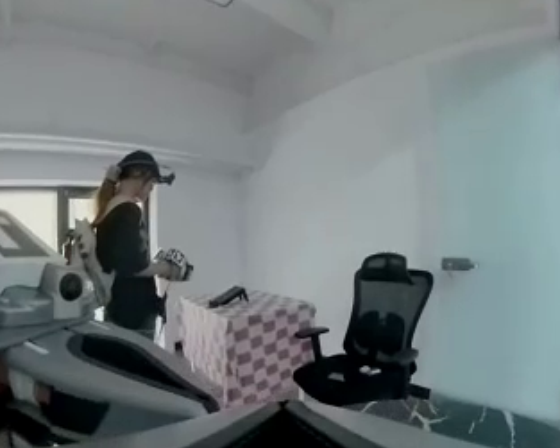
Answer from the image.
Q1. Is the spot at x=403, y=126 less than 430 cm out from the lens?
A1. Yep.

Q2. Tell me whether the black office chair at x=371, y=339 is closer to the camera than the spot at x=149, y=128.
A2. Yep.

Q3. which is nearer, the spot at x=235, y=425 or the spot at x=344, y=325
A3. spot at x=235, y=425

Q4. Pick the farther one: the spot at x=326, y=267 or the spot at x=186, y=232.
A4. spot at x=186, y=232

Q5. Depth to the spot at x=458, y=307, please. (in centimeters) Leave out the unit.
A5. 143

